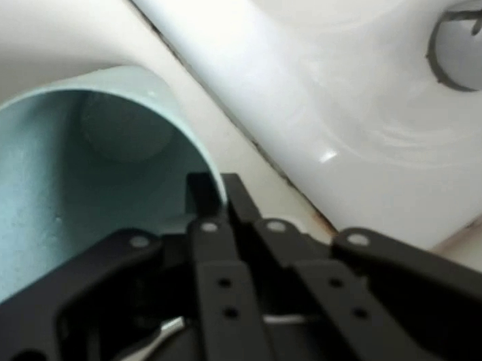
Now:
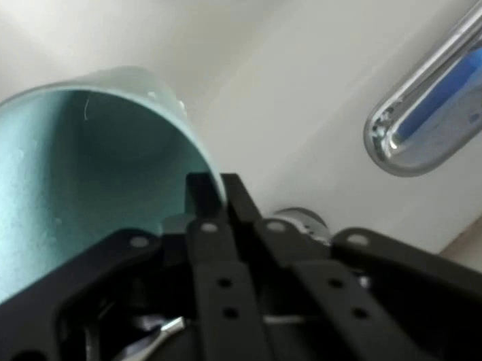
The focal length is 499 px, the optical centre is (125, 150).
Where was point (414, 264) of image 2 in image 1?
on the gripper
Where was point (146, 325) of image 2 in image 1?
moved
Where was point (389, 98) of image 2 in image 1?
out of view
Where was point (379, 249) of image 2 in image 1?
on the gripper
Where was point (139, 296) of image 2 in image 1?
on the gripper
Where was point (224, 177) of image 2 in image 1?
on the gripper
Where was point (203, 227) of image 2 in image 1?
on the gripper
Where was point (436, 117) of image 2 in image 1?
out of view
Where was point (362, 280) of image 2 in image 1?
on the gripper
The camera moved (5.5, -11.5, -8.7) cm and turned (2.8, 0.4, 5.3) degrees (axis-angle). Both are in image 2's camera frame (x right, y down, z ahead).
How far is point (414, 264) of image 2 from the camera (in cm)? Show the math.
In image 1: it moves with the camera, so can't triangulate
Depth ~ 11.0 cm
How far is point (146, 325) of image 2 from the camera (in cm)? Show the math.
In image 1: it moved, so can't triangulate
Depth ~ 12.3 cm
